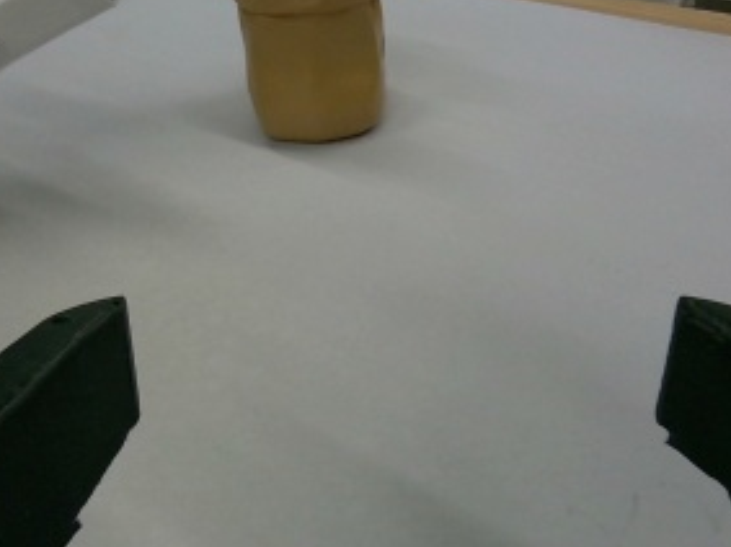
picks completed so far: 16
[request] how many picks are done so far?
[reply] 16 picks
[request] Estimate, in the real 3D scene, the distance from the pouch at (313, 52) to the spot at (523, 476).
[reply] 18.3 centimetres
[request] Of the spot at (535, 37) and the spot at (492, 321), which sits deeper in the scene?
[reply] the spot at (535, 37)
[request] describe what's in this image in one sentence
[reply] Two dark gripper fingers frame a pale flat surface, with a tan-brown object standing near the top and partly cut off by the frame.
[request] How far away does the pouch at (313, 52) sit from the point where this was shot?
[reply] 23.8 centimetres
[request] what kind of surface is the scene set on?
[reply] It's a flat, plain, light grey or white surface.
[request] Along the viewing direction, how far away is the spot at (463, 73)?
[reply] 31.6 centimetres
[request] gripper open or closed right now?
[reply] The gripper is open.
